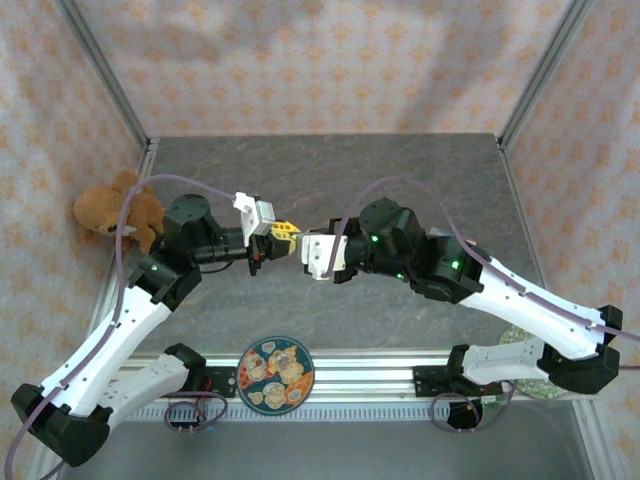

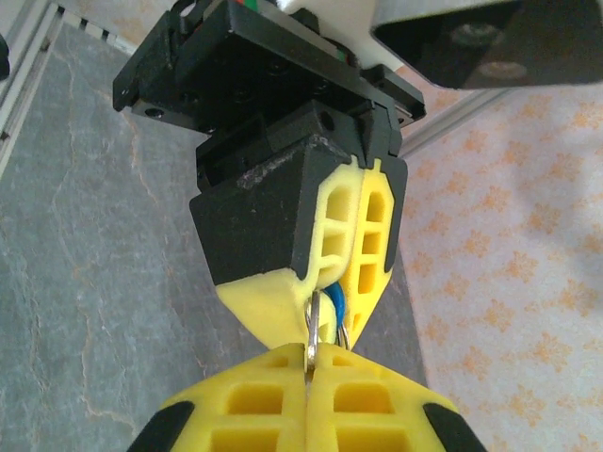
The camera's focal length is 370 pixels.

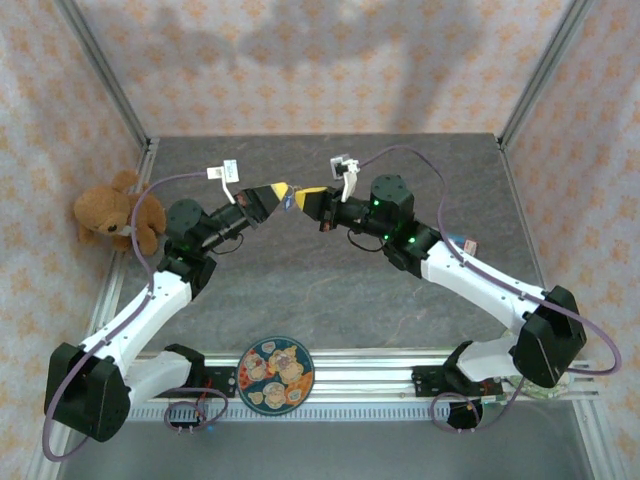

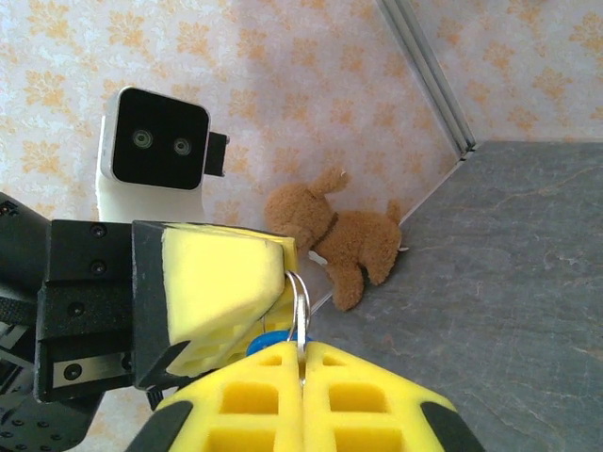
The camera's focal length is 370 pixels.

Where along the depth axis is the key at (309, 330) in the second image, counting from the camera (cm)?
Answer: About 9.4 cm.
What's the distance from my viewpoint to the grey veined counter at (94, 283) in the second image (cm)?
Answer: About 39.5 cm.
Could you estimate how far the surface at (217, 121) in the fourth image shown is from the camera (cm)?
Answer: About 60.9 cm.
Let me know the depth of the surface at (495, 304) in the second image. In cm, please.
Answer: About 66.0 cm.
